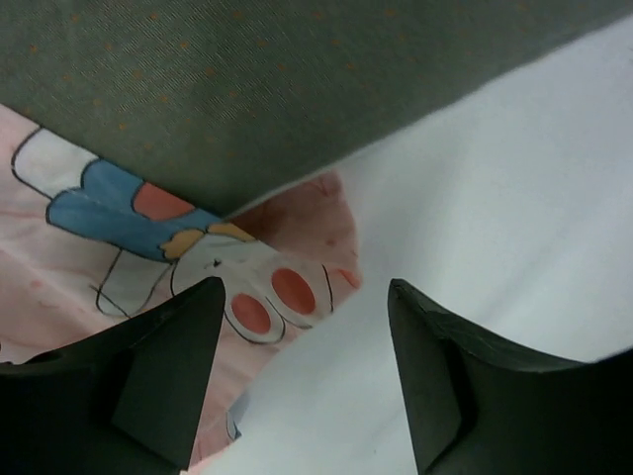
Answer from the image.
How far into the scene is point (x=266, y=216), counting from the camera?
166 millimetres
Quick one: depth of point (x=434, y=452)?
92 millimetres
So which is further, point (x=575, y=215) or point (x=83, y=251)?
point (x=575, y=215)
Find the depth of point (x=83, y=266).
149 millimetres
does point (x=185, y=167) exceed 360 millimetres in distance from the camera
no
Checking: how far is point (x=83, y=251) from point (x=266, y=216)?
72 millimetres
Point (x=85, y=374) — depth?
63 millimetres
